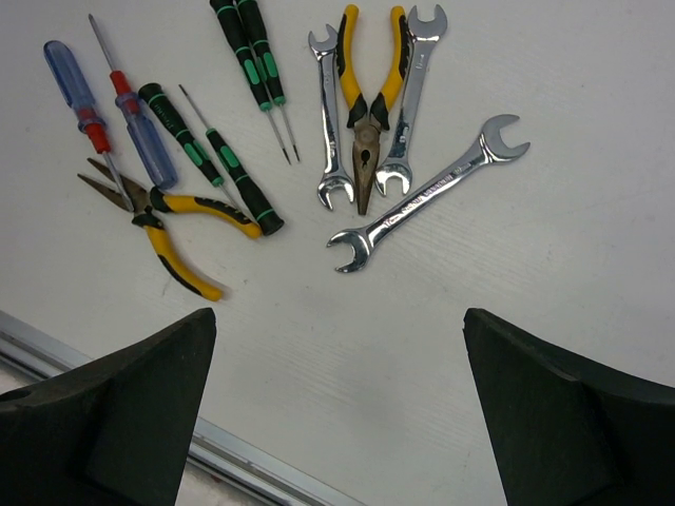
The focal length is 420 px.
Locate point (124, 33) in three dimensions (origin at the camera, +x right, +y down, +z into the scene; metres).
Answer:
(-0.183, -0.187, 0.344)

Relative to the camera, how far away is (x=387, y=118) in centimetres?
32.2

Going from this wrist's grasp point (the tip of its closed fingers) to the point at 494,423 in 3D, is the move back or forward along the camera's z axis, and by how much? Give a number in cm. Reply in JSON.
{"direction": "back", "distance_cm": 2.8}

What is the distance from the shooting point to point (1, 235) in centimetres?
34.3

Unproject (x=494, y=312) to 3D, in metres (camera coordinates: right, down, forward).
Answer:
(0.116, 0.044, 0.318)

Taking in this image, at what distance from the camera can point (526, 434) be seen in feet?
0.326

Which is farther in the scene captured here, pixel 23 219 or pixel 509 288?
pixel 23 219

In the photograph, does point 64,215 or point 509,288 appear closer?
point 509,288

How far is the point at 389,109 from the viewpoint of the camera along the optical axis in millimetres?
322

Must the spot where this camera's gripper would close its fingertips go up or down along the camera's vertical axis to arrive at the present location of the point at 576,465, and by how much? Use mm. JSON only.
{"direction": "down", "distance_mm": 17}

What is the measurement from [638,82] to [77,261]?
47.0cm

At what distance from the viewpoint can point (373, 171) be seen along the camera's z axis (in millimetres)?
319

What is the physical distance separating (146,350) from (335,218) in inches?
9.24

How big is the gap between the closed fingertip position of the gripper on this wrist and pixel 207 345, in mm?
46

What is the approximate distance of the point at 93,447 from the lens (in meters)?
0.077

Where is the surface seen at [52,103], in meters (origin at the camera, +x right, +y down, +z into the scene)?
(-0.244, -0.128, 0.345)

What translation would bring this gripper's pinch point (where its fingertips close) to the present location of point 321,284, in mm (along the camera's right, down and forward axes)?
(-15, -1, 178)

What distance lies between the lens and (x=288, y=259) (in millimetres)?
328

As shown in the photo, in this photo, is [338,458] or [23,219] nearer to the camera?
[338,458]

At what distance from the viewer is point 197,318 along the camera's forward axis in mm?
134

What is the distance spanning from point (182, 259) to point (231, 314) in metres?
0.059

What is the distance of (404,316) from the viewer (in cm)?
32.2

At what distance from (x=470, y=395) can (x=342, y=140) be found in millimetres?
222

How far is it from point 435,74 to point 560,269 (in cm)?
18.1

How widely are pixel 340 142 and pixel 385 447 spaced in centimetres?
24.1
